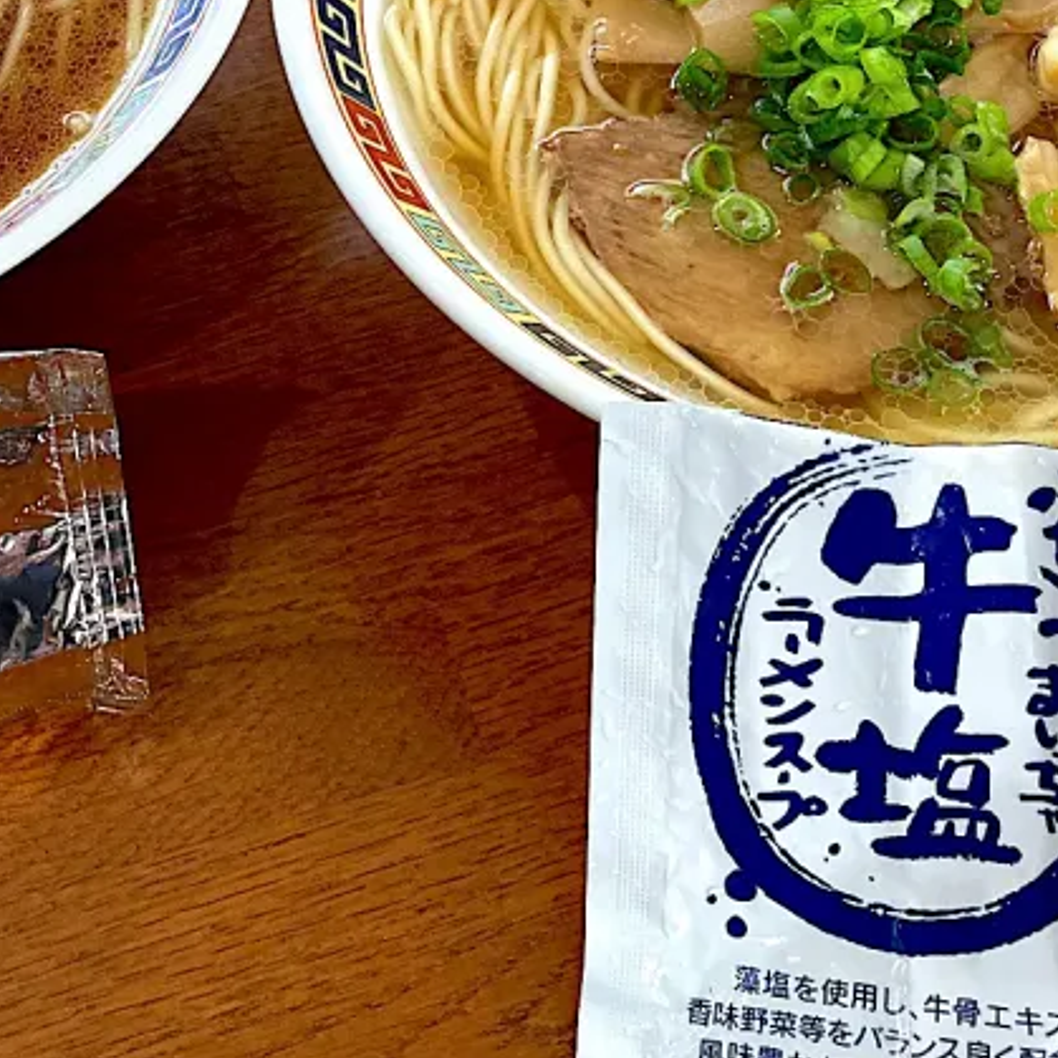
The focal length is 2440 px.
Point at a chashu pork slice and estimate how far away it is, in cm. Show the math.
Pixel: (723, 271)
Opposite edges: (551, 140), (869, 372)
Size in pixels = √((869 − 551)² + (372 − 140)²) = 394 px
Real size ≈ 6.5 cm
Distance from the camera = focal length × real size ÷ size in pixels = 2440 × 6.5 ÷ 394 = 40.3 cm
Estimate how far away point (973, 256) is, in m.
0.40
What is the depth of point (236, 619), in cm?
38.0
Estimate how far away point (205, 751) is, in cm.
36.8
